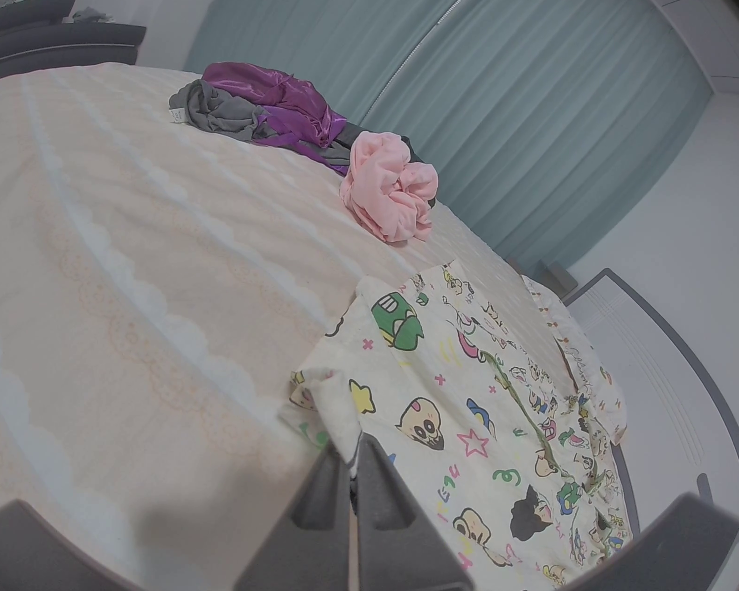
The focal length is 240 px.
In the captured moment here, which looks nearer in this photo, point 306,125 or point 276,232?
point 276,232

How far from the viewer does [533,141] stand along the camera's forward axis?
1.130 metres

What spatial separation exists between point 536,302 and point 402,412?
103.2 cm

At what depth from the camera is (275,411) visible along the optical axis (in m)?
0.097

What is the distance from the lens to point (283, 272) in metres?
0.163

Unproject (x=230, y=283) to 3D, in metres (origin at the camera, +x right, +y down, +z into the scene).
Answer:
(-0.081, -0.008, 0.128)

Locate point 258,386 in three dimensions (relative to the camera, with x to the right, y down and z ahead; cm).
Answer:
(-5.1, 4.2, 10.0)

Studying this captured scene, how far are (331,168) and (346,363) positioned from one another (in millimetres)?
394

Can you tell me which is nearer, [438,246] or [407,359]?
[407,359]

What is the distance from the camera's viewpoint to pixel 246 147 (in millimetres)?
277

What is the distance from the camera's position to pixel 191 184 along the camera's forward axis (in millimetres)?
164

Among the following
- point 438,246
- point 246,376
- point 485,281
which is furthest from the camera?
point 485,281

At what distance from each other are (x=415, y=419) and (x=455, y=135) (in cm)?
156.0

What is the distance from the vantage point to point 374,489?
2.34 inches

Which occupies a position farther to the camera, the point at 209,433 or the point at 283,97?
the point at 283,97

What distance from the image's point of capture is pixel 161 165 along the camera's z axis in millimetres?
155

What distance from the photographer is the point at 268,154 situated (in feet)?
0.992

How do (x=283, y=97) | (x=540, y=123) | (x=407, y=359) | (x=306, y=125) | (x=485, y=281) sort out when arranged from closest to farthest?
(x=407, y=359) < (x=283, y=97) < (x=306, y=125) < (x=485, y=281) < (x=540, y=123)

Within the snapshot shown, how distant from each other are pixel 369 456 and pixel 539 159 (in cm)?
172.9

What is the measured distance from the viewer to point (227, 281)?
0.129 meters

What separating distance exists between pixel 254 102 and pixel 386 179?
24.8 cm

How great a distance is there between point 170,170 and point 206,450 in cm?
22.3

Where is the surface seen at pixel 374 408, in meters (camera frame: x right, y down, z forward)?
(0.003, 0.066, 0.132)
